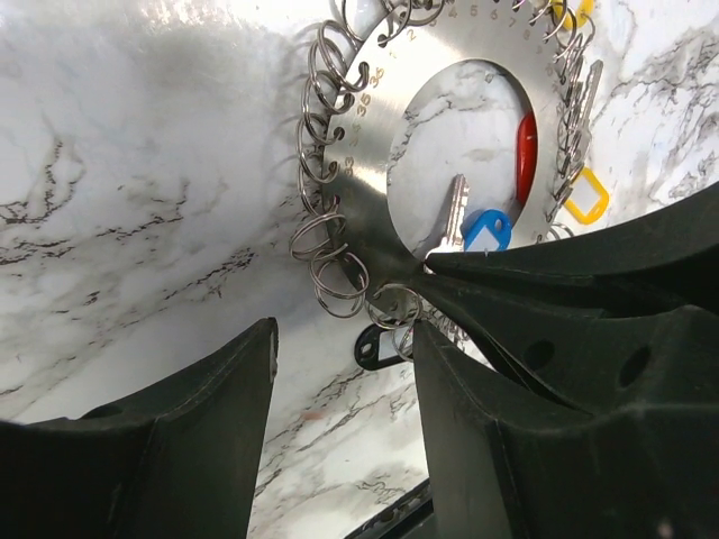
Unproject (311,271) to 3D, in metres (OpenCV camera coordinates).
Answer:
(-0.019, -0.001, 0.163)

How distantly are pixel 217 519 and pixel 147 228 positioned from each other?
0.082m

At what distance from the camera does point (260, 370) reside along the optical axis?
12.2cm

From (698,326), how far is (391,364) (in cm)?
15.0

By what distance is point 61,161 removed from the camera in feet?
0.365

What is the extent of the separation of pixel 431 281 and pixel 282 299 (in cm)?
5.6

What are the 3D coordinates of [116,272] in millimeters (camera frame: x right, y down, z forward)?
(-72, -1, 127)

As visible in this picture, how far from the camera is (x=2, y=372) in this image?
11.9 cm

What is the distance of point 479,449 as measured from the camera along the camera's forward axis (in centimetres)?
6.6

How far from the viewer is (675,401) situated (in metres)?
0.061

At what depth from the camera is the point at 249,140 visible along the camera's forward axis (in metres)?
0.137

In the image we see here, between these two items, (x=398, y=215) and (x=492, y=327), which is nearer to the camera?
(x=492, y=327)

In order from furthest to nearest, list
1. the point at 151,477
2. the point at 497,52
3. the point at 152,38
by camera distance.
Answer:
the point at 497,52, the point at 152,38, the point at 151,477

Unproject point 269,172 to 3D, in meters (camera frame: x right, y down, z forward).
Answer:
(-0.031, -0.033, 0.144)

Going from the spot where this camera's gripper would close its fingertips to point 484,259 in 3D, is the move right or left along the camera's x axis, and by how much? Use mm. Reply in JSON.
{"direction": "right", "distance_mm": 47}

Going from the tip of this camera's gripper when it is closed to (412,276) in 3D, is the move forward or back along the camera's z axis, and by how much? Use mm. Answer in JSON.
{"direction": "forward", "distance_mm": 36}

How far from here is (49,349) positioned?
0.407 feet

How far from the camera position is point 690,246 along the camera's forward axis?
0.265 feet

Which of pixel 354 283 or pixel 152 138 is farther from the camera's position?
pixel 354 283

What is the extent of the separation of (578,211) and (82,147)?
242mm

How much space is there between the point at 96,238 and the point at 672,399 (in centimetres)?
13.6

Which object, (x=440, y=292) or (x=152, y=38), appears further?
(x=440, y=292)

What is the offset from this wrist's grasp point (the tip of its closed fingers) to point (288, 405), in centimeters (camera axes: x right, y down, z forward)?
(-2.4, 3.5, 3.2)

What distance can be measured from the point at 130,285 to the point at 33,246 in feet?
0.086

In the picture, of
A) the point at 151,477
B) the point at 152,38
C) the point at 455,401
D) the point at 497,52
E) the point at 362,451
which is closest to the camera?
the point at 151,477

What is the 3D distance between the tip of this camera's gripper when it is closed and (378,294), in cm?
3.6

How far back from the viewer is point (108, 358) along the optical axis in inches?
5.28
